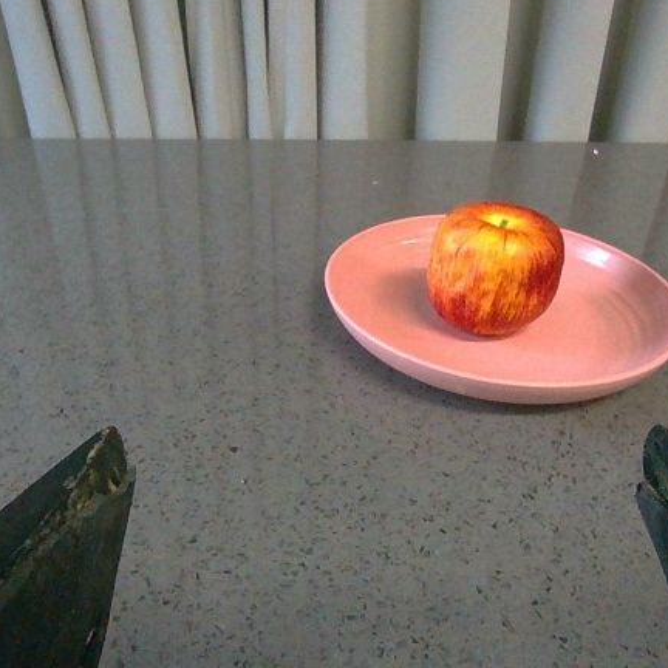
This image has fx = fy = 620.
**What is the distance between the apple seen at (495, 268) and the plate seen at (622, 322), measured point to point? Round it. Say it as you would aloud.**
ten centimetres

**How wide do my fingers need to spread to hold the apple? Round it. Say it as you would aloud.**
seven centimetres

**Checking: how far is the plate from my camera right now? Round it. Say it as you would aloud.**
thirty-five centimetres

